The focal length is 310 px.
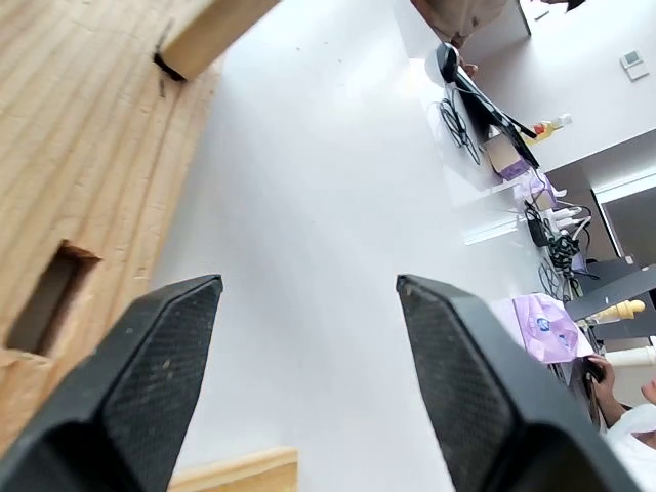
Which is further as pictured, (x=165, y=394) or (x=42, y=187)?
(x=42, y=187)

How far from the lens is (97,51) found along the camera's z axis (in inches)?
4.85

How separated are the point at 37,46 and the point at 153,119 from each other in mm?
42

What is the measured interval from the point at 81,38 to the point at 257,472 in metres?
0.192

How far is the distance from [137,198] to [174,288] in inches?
2.35

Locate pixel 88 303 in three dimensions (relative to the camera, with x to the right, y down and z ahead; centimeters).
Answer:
(-7.3, 1.2, 9.8)

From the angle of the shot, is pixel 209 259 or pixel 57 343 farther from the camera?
pixel 209 259

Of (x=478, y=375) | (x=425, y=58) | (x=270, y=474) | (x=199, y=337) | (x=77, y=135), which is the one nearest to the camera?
(x=478, y=375)

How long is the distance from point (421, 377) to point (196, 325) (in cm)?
6.1

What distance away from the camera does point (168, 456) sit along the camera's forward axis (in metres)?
0.067

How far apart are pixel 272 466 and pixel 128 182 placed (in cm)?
13.5

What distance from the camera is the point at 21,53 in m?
0.103

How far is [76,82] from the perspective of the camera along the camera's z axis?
114 millimetres

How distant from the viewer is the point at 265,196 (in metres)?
0.195

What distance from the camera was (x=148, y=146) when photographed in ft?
0.419

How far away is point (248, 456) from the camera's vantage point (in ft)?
0.449

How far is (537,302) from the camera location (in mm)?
539

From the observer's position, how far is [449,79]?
0.673 m

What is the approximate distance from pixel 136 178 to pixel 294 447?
140 millimetres

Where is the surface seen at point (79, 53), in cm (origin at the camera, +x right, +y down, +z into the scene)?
(-9.2, -8.1, 11.8)

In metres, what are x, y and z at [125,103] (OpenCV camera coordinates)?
(-0.079, -0.065, 0.126)

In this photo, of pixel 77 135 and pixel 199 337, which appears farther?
pixel 77 135

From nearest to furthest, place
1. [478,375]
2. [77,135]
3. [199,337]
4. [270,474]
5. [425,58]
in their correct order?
[478,375], [199,337], [77,135], [270,474], [425,58]
